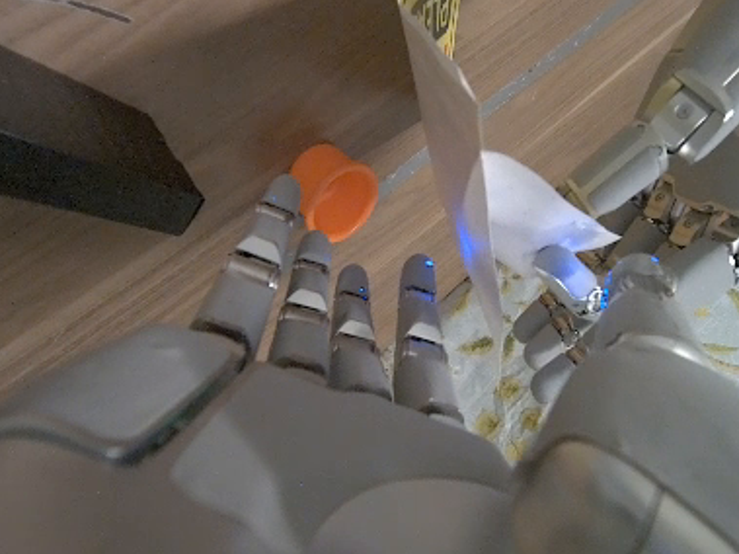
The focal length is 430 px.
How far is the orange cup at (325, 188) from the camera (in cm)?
28.4
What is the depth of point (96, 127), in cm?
16.9
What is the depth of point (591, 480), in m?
0.049
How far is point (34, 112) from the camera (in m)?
0.148
